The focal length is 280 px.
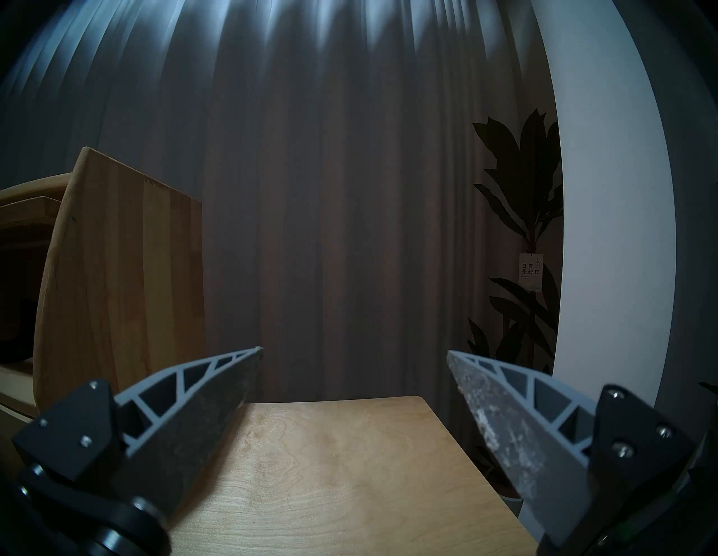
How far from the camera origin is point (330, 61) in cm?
100.4

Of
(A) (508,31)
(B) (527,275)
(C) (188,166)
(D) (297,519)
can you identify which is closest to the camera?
(D) (297,519)

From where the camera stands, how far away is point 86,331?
213 millimetres

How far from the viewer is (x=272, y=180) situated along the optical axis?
100.6cm

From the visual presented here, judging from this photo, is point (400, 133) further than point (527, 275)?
Yes

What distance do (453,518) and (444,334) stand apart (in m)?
0.887

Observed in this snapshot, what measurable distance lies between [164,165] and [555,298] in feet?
4.836

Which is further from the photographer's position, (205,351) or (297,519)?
(205,351)

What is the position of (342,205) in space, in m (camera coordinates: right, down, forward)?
(-0.049, -0.266, 1.027)

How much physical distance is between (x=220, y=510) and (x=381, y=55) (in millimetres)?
1443

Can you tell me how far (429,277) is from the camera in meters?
1.088

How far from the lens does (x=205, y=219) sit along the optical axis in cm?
98.7

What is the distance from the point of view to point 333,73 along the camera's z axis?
100.8cm

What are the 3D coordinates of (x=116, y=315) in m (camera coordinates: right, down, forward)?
(-0.260, 0.044, 0.262)

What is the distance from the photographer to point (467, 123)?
1.096 m

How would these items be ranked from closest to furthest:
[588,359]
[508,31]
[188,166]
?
[588,359] → [188,166] → [508,31]

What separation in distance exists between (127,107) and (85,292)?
1.187 meters

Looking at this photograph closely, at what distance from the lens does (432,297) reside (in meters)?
1.091

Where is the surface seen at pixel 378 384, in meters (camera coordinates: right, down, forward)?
(0.093, 0.438, 1.078)

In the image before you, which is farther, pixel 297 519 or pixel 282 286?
pixel 282 286

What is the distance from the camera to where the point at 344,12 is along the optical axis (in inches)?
39.06

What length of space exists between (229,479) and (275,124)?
110.0cm

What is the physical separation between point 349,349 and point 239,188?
2.442 ft
